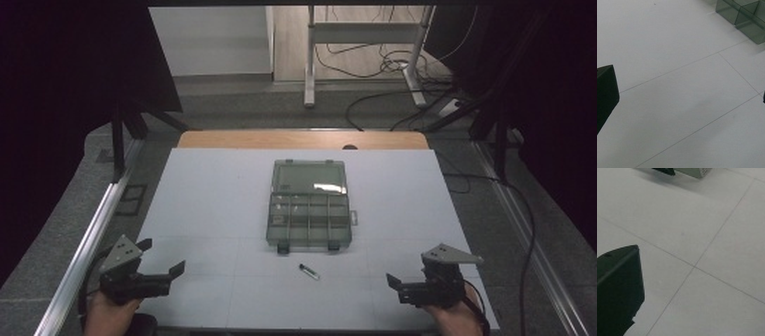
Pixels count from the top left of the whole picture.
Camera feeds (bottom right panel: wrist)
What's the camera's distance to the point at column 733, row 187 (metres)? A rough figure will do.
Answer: approx. 0.20 m
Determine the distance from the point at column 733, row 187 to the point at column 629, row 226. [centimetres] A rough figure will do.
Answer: approx. 9 cm
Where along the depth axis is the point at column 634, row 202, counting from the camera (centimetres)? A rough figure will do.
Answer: approx. 23 cm
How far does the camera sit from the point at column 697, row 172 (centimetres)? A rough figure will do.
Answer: approx. 21 cm
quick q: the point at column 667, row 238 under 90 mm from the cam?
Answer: no
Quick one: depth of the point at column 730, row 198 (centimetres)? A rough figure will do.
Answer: approx. 20 cm
